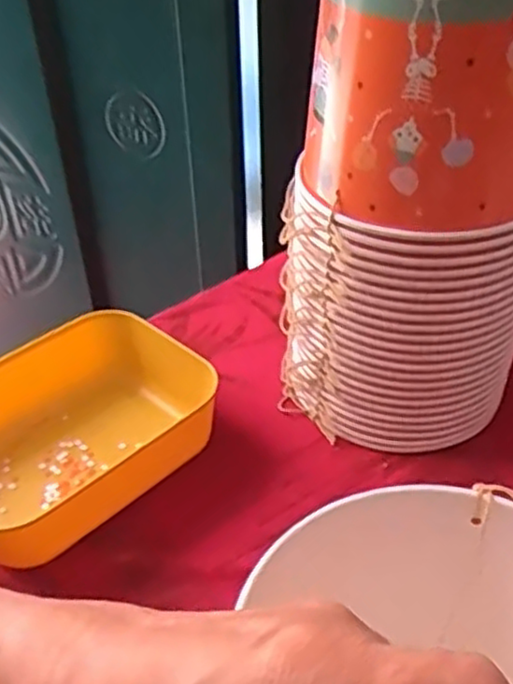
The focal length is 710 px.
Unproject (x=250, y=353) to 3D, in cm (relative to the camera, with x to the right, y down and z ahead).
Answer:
(-0.5, 1.1, 61.4)

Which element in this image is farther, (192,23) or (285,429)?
(192,23)

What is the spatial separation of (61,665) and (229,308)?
0.470m

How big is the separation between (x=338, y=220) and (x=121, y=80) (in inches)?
16.29

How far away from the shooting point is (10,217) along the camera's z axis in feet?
2.990

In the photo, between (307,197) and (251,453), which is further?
(251,453)

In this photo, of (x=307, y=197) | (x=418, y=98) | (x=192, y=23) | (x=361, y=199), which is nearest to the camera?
(x=418, y=98)

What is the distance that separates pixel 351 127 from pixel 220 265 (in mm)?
369

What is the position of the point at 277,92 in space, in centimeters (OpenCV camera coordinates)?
(2.0, -24.1, 71.9)

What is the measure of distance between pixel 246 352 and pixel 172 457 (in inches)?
6.51

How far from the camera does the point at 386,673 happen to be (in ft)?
0.553

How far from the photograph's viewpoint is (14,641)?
0.231 metres

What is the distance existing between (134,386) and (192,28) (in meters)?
0.321

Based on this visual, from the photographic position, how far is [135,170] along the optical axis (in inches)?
31.88

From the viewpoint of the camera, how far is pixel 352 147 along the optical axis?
40.9 cm

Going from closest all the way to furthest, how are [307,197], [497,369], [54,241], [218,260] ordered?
[307,197]
[497,369]
[218,260]
[54,241]

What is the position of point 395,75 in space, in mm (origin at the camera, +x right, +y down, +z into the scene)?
(71, -134, 372)

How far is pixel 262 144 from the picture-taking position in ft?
2.408

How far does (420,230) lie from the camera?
413 mm

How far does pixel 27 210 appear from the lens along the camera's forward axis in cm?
87.8

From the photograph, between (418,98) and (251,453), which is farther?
(251,453)

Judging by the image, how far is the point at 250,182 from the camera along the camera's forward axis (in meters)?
0.741

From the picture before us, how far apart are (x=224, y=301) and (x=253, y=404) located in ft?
0.469
